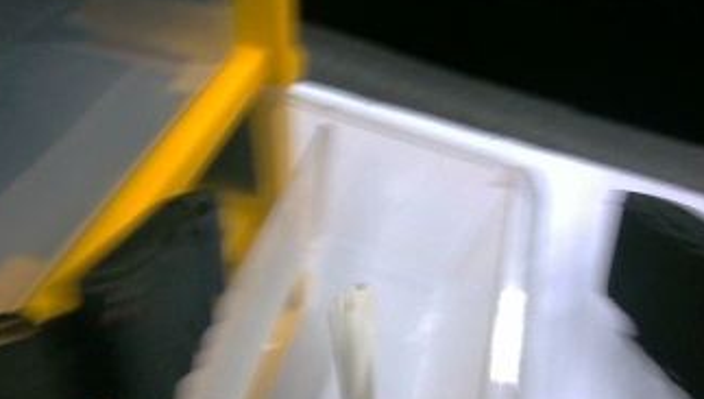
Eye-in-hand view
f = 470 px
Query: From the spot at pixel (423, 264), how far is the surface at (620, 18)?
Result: Best guess: 119.8 cm.
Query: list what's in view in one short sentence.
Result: there's a clear plastic bin with a pale, narrow item in it, a yellow frame, a white surface and two dark gripper fingers.
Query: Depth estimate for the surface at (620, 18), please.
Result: Maybe 111.9 cm.
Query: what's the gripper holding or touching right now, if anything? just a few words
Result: nothing that i can see
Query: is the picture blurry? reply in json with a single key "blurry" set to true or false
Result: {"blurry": true}
